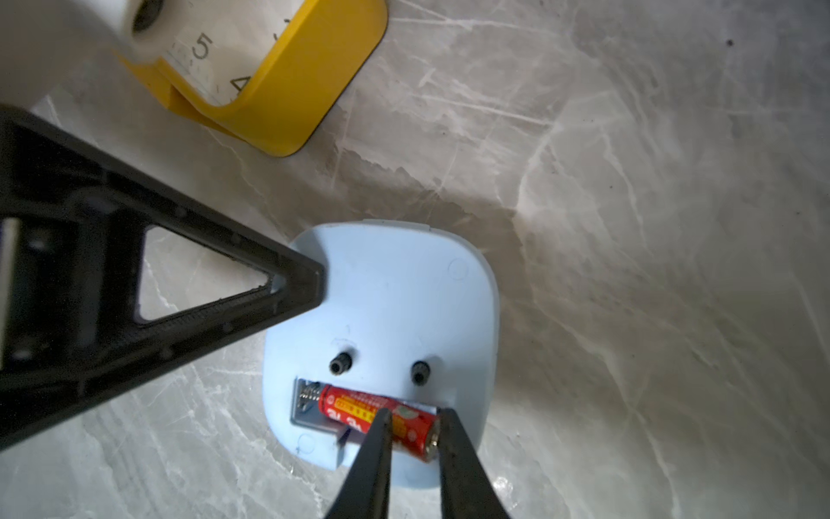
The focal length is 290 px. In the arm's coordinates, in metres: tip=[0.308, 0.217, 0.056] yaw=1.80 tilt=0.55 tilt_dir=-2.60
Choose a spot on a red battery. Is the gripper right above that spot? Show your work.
Red battery: pixel (347, 406)
Going straight down, the gripper lands at: (415, 425)
Offset right in the image ≈ -0.026 m
Offset up in the image ≈ 0.003 m
Image right, in the arm's axes = (cos(yaw), sin(yaw)) = (cos(1.80), sin(1.80)) = (-0.227, 0.974)
Image up, in the arm's axes = (-sin(yaw), cos(yaw)) = (-0.974, -0.227)
Move = offset right · image right + offset up · image up = -0.026 · (-0.227, 0.974) + 0.003 · (-0.974, -0.227) = (0.003, -0.026) m
Goal = tip + move = (0.308, 0.217) + (0.003, -0.026) = (0.311, 0.191) m
Distance to move = √(0.003² + (-0.026)²) = 0.026 m
Lined up (within 0.02 m)? 0.026 ≥ 0.02, so no
